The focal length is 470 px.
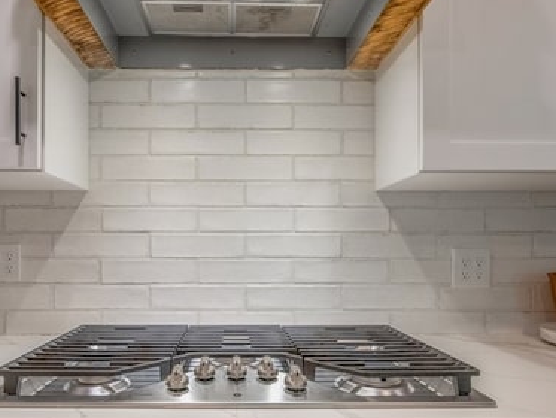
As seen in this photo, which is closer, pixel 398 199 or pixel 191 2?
pixel 191 2

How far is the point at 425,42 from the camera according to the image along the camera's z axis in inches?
45.7

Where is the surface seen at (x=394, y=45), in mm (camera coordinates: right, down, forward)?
(310, -440, 1346)

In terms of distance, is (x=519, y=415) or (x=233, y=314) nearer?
(x=519, y=415)

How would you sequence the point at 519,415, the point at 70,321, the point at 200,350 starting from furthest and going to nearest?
the point at 70,321
the point at 200,350
the point at 519,415

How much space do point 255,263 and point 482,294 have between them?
722 mm

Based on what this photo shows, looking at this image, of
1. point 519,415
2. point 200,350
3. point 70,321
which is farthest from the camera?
point 70,321

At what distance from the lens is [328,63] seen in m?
1.46

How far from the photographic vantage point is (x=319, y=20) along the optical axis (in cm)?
134

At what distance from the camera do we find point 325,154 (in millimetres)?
1512

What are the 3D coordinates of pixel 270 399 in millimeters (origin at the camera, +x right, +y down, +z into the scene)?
(-15, 349, 830)

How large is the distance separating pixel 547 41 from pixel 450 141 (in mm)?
336

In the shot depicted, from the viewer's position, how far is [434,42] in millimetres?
1161

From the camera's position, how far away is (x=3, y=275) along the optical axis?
137cm

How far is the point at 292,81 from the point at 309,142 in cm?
20

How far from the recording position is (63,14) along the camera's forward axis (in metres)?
1.09

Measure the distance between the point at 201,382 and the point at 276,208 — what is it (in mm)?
692

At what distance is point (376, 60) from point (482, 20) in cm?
32

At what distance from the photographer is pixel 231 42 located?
56.1 inches

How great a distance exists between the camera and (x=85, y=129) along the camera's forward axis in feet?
4.59

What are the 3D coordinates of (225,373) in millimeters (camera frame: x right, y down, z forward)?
(-112, 349, 955)

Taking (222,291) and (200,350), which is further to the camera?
(222,291)

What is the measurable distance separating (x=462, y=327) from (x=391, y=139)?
64 cm
